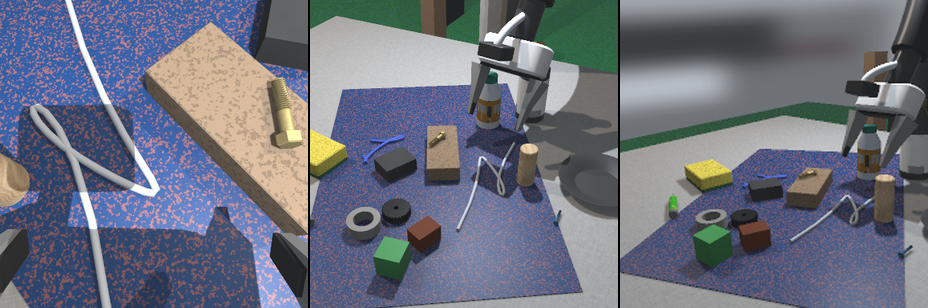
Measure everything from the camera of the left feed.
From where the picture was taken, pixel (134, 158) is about 19.4 cm away.
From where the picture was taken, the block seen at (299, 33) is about 19.3 cm away.
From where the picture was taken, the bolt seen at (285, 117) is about 16.2 cm away.
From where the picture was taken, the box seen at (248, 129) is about 17.1 cm away.
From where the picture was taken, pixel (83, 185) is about 18.8 cm away.
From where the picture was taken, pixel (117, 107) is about 21.0 cm away.
